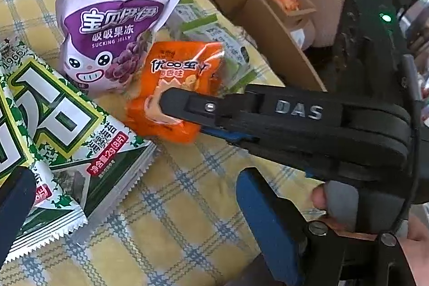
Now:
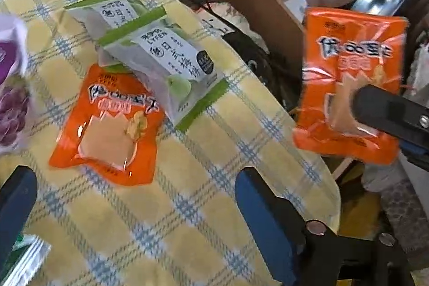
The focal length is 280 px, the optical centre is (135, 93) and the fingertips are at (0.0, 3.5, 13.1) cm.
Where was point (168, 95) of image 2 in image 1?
[226, 68]
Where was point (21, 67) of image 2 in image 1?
[156, 26]
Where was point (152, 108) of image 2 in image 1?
[203, 71]
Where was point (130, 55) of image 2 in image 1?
[201, 39]
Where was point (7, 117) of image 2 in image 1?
[133, 58]
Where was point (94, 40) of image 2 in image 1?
[170, 27]
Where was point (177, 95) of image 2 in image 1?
[231, 69]
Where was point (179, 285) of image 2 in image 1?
[235, 196]
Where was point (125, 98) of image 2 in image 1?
[180, 66]
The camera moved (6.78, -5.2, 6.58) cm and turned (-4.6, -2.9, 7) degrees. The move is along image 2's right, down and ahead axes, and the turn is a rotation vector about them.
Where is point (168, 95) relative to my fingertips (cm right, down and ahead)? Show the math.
Same point in image 1: (226, 68)
Lens distortion: small
Corrected for the turn = (226, 68) rotated by (4.6, 2.9, -7) degrees = (238, 32)
Disparity in x = 238 − 168 = 70 px
Pixels from centre = 238 − 135 = 103 px
Depth = (focal length × move right − pixels from centre × move ahead) / disparity = (280 × 6.78 − 103 × 6.58) / 70 = (1898.4 − 677.74) / 70 = 1220.66 / 70 = 17.4 cm
Right of the camera = (x − centre x) × depth / focal length = (168 − 135) × 17.4 / 280 = 2.1 cm
Down from the camera = (y − centre y) × depth / focal length = (95 − 93) × 17.4 / 280 = 0.1 cm
From the fingertips = (right, down, depth) − fingertips = (2.1, 0.1, 17.4) − (0.0, 3.5, 13.1) = (2.1, -3.4, 4.3) cm
Between the fingers? no
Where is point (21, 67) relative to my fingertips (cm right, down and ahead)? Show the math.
Same point in image 1: (156, 26)
Lens distortion: small
Corrected for the turn = (156, 26) rotated by (4.6, 2.9, -7) degrees = (161, -2)
Disparity in x = 161 − 21 = 140 px
Pixels from centre = 161 − 135 = 26 px
Depth = (focal length × move right − pixels from centre × move ahead) / disparity = (280 × 6.78 − 26 × 6.58) / 140 = (1898.4 − 171.08) / 140 = 1727.32 / 140 = 12.3 cm
Right of the camera ≈ -5.4 cm
Down from the camera ≈ -1.2 cm
From the fingertips = (right, down, depth) − fingertips = (-5.4, -1.2, 12.3) − (0.0, 3.5, 13.1) = (-5.4, -4.7, -0.8) cm
Between the fingers? no
